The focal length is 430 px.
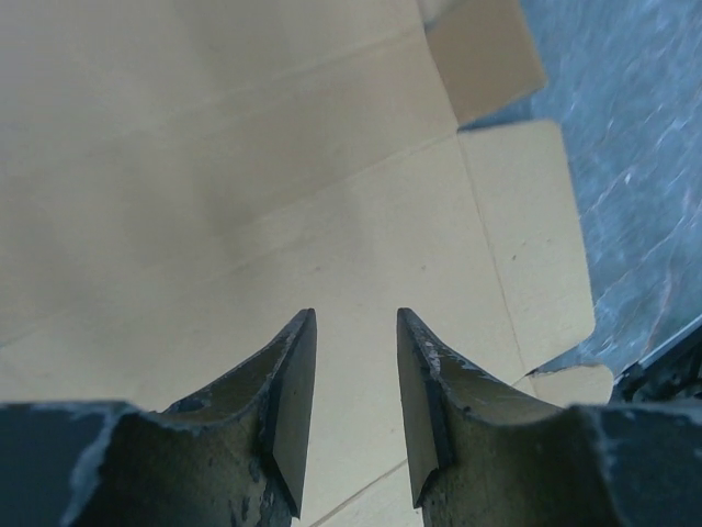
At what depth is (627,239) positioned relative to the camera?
32.8 cm

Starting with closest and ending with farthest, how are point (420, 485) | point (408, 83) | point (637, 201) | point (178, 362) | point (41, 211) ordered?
point (420, 485) < point (41, 211) < point (178, 362) < point (408, 83) < point (637, 201)

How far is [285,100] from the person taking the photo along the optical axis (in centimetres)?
21.5

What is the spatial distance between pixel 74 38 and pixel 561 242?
0.301 meters

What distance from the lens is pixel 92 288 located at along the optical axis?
19.5 centimetres

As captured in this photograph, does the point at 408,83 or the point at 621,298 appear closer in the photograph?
the point at 408,83

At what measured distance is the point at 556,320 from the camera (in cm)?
31.1

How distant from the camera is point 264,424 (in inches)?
2.72

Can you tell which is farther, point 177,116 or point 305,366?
point 177,116

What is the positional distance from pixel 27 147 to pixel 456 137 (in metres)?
0.214

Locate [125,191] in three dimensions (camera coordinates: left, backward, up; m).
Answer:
(0.106, -0.195, 0.033)

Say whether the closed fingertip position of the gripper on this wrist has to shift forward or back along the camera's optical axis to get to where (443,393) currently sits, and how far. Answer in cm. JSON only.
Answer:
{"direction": "back", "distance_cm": 7.1}

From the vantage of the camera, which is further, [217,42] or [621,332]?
[621,332]

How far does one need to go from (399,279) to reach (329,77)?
4.64 inches

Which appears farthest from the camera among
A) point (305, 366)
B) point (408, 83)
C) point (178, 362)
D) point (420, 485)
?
point (408, 83)

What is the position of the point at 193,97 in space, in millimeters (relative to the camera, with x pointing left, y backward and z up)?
(77, -199, 78)

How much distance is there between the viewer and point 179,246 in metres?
0.207

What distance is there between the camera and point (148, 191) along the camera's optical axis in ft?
0.651

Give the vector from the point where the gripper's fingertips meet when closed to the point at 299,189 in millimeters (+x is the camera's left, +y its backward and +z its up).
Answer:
(28, -75, 58)

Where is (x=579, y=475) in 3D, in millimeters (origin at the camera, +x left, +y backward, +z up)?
(-16, -31, -16)

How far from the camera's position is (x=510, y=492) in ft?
0.147

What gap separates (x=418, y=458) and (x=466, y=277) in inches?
7.66

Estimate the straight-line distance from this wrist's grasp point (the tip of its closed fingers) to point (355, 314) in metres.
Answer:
0.098

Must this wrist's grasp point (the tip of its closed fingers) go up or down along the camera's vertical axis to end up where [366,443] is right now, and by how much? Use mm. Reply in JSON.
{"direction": "down", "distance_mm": 92}

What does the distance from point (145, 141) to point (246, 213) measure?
0.183 feet

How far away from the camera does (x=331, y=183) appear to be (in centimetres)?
23.0

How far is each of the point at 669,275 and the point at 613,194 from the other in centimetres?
10.2
